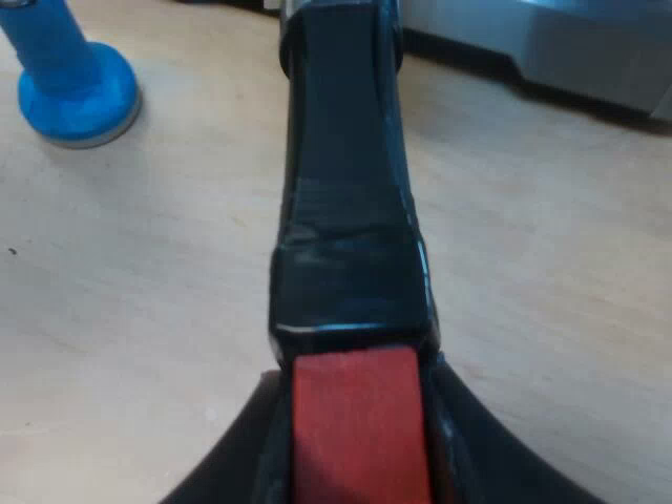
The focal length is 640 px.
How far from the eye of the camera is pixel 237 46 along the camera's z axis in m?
0.315

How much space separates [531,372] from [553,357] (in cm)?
1.1

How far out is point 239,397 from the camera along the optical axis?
0.246 meters

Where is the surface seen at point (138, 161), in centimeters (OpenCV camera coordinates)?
(-9.2, -4.6, 28.7)

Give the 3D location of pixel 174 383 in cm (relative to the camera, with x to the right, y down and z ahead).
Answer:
(-6.6, 4.6, 24.8)

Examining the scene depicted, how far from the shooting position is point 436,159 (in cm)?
29.3

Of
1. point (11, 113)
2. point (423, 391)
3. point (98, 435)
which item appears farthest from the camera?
point (11, 113)

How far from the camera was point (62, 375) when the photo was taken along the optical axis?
24.8 centimetres

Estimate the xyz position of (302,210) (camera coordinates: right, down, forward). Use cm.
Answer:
(-0.7, -0.9, 10.6)

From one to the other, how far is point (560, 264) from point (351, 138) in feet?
0.610

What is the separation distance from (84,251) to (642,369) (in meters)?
0.231

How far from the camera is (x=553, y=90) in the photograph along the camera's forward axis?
31.1 cm

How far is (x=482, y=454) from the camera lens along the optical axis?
7.7 centimetres

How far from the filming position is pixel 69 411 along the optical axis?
243 millimetres

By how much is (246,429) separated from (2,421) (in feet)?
0.638

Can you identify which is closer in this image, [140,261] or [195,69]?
[140,261]

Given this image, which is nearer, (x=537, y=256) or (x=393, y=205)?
(x=393, y=205)

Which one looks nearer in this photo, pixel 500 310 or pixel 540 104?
pixel 500 310

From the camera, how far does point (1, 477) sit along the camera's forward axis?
0.761 feet

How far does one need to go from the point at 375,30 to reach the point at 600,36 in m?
0.170

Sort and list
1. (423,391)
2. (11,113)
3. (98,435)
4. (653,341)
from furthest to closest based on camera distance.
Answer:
(11,113)
(653,341)
(98,435)
(423,391)

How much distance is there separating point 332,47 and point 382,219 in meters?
0.040

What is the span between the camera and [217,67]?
0.309 meters
